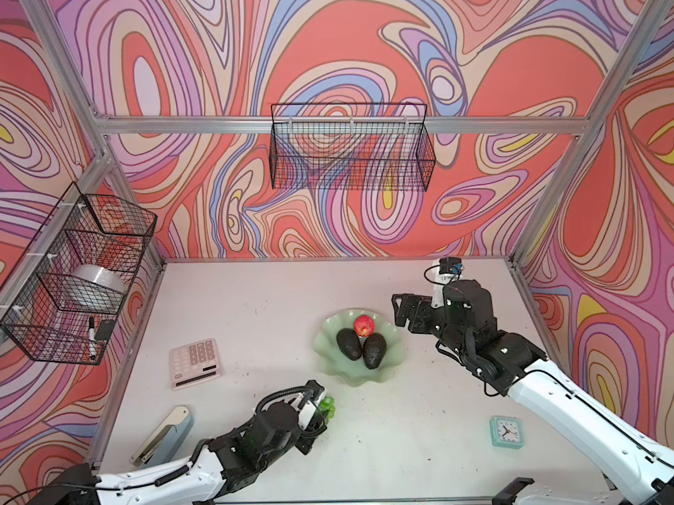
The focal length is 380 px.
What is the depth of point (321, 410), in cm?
79.8
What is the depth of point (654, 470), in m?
0.413
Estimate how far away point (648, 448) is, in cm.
43.0
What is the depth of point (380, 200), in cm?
112.1
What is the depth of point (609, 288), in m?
0.885
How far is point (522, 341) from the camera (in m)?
0.556
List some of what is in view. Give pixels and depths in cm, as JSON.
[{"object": "red fake apple", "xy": [364, 326], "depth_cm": 98.3}, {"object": "pink white calculator", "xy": [201, 362], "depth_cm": 96.9}, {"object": "small teal alarm clock", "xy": [507, 431], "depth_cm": 85.7}]
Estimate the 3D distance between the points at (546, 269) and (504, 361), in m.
0.760
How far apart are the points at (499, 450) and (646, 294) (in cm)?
45.3
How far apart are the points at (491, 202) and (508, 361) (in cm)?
75.0
